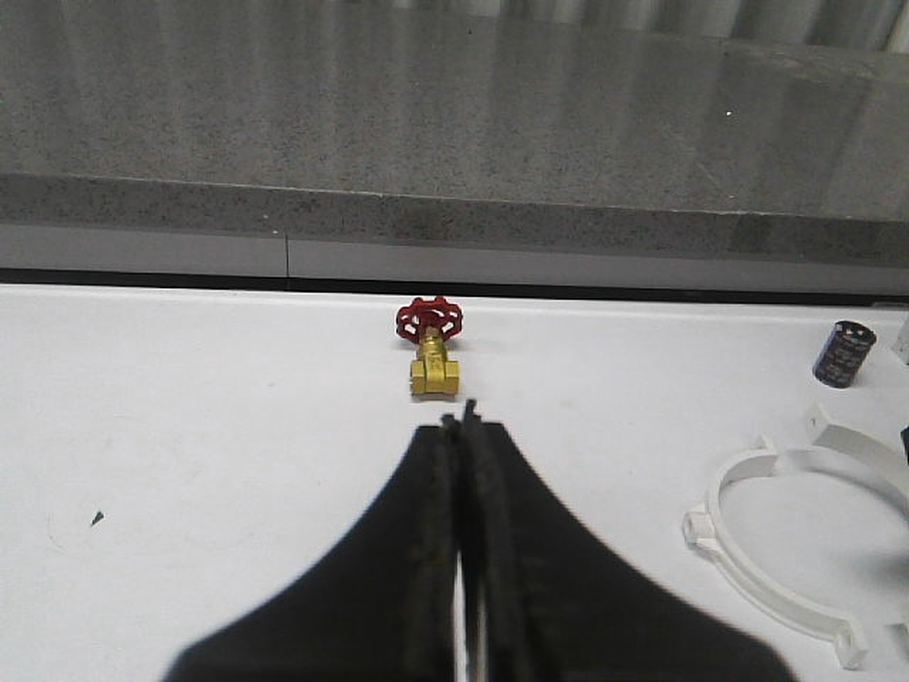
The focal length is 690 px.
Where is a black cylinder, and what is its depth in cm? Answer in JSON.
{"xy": [850, 341], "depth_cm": 52.9}
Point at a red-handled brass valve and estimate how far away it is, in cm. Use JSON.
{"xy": [428, 323], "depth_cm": 53.0}
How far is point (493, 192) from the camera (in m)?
0.567
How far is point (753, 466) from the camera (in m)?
0.463
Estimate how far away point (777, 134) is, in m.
0.767
